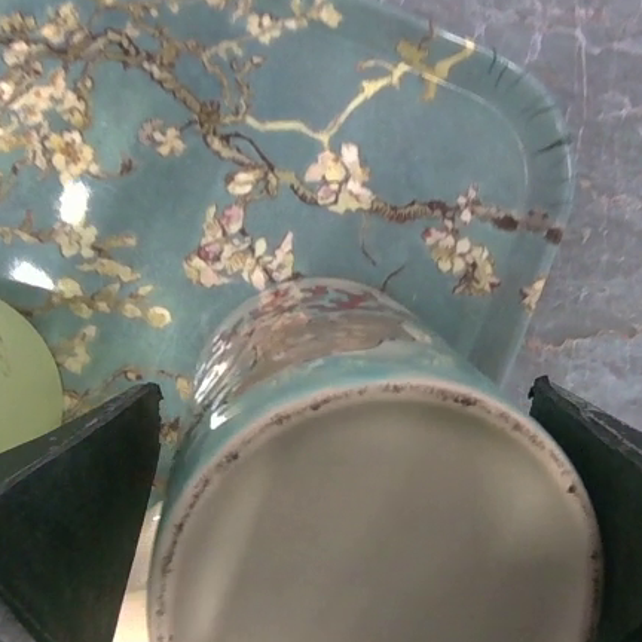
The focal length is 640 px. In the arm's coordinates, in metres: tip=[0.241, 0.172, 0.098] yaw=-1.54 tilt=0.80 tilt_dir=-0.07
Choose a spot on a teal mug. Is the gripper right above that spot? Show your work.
Teal mug: at (378, 561)
Spot straight below the gripper: (343, 396)
Gap right in the image ≈ 0.001 m
Gap up in the image ≈ -0.015 m
Image right, in the arm's axes = (cos(yaw), sin(yaw)) = (cos(-1.54), sin(-1.54)) = (0.031, -1.000)
Image up, in the arm's axes = (-sin(yaw), cos(yaw)) = (1.000, 0.031)
Move = gap right × image right + gap up × image up = 0.001 × (0.031, -1.000) + (-0.015) × (1.000, 0.031) = (-0.015, -0.001) m
New position = tip + move = (0.241, 0.172) + (-0.015, -0.001) = (0.226, 0.171) m
Distance to move = √((-0.015)² + (-0.001)²) = 0.015 m
Lined up (within 0.02 m)? 0.015 < 0.02, so yes
